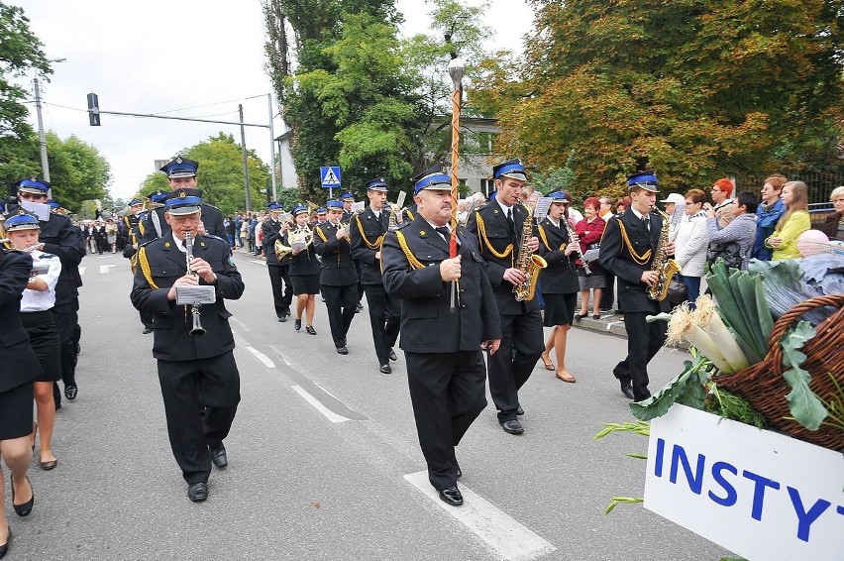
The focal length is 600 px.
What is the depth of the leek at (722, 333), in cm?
188.6
